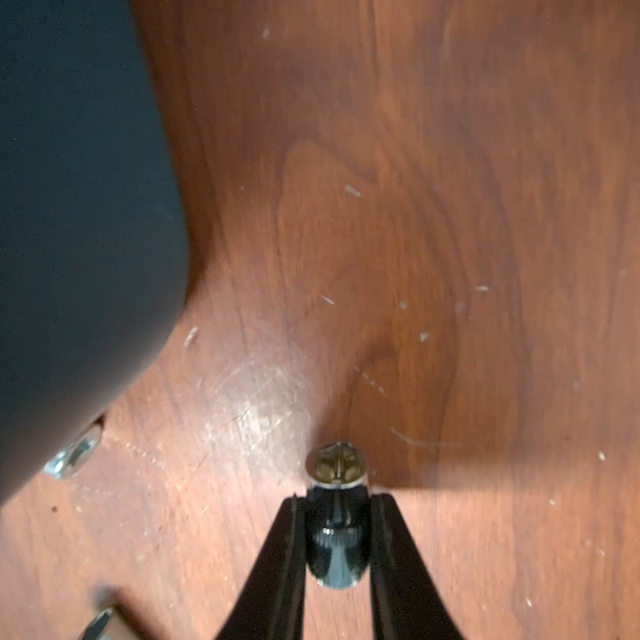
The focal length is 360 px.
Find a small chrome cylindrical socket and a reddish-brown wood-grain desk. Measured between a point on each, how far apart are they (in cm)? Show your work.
Small chrome cylindrical socket: pixel (337, 470), depth ~ 9.1 cm
Reddish-brown wood-grain desk: pixel (565, 221), depth ~ 7.9 cm
Gap across the image ~ 7.5 cm
Depth gap = 9.1 - 7.9 = 1.2 cm
Total distance = sqrt(gap across the image**2 + depth gap**2) = sqrt(7.5**2 + 1.2**2) = 7.6 cm
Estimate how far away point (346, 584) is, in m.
0.087
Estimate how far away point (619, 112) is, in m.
0.072
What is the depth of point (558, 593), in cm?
10.8
